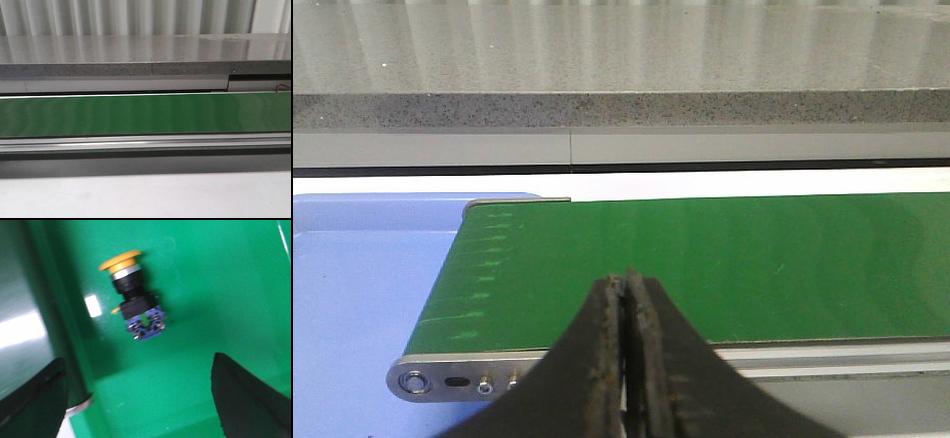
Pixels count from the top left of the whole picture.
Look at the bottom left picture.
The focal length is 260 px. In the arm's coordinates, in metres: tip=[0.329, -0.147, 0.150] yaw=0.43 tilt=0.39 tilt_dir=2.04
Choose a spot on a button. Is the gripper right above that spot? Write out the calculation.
Button: at (131, 301)
Going straight down, the gripper lands at: (145, 342)
Offset right in the image ≈ -0.011 m
Offset up in the image ≈ 0.039 m
Image right, in the arm's axes = (cos(yaw), sin(yaw)) = (cos(0.43), sin(0.43)) = (0.909, 0.417)
Image up, in the arm's axes = (-sin(yaw), cos(yaw)) = (-0.417, 0.909)
Move = offset right × image right + offset up × image up = -0.011 × (0.909, 0.417) + 0.039 × (-0.417, 0.909) = (-0.026, 0.031) m
Target = tip + move = (0.329, -0.147) + (-0.026, 0.031) = (0.303, -0.116) m
Length of the move = √((-0.026)² + 0.031²) = 0.040 m
Lined up (within 0.02 m)? 0.040 ≥ 0.02, so no
